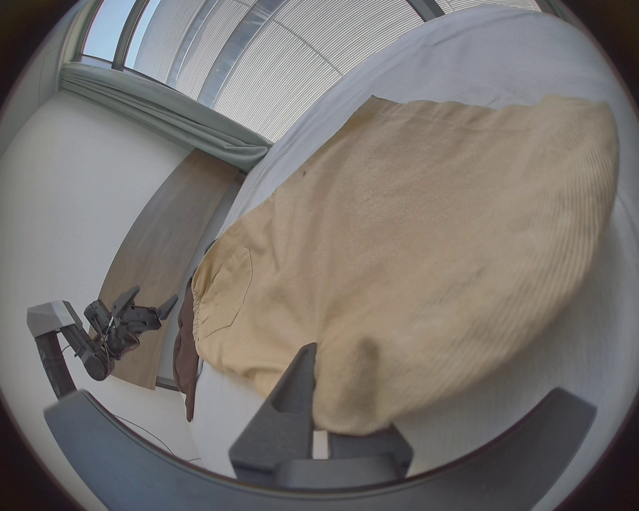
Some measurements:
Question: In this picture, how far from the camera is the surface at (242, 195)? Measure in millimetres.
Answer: 797 mm

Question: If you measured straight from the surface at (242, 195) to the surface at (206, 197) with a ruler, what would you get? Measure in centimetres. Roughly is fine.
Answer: 40 cm

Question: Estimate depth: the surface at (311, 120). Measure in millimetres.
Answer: 472 mm

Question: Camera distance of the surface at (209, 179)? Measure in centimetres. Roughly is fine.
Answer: 101 cm

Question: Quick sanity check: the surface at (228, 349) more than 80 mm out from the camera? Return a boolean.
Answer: true

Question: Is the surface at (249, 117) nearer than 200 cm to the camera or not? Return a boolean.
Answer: true

